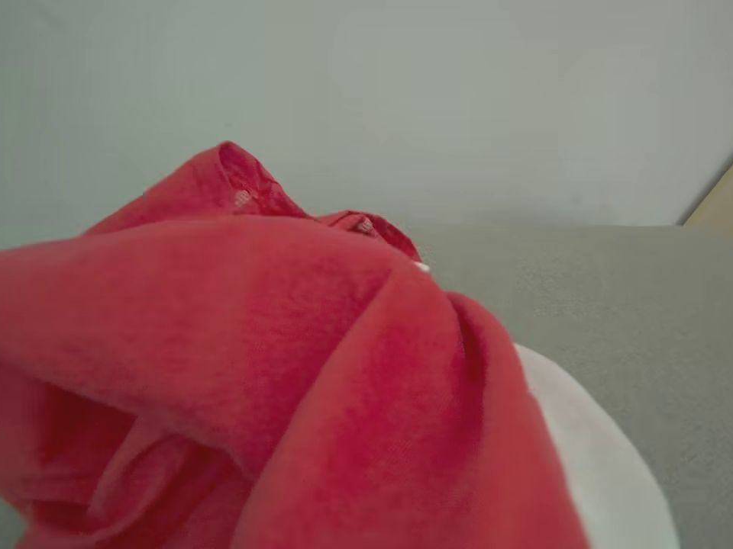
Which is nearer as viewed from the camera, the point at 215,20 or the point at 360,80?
the point at 215,20

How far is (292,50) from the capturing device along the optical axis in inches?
14.79

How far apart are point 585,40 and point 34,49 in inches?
21.05

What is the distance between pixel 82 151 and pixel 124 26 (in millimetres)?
125

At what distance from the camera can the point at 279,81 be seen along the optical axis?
391 mm

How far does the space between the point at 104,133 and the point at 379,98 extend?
269 mm

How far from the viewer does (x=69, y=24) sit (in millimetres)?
329

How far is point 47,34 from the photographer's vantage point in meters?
0.33

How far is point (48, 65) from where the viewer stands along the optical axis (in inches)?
13.53

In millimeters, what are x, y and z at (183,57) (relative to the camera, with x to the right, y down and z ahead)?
(-162, -193, 362)

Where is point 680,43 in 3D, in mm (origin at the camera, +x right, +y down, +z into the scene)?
(392, -294, 432)

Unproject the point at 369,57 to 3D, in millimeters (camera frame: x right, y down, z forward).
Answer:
(4, -218, 392)

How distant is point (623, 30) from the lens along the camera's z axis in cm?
41.7

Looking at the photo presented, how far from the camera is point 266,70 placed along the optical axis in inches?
15.04

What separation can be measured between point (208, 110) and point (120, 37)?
84mm

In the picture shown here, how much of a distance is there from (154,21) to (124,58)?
0.04 meters

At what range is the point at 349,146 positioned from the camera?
1.457ft

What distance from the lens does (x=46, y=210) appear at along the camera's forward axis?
0.41m

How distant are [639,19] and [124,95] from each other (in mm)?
556
